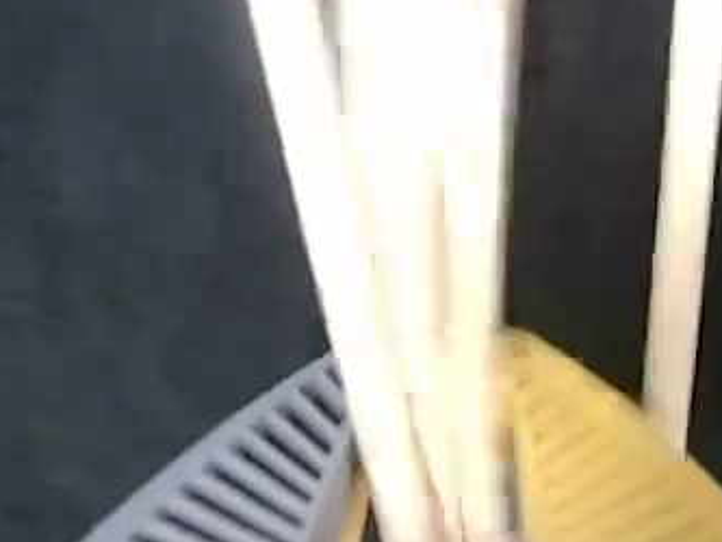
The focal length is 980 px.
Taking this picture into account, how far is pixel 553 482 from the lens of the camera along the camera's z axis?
0.329 ft

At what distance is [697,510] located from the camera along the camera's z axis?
92mm

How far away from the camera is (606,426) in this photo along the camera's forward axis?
0.344 feet

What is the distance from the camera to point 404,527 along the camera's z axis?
0.394 ft

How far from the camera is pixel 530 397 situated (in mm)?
111
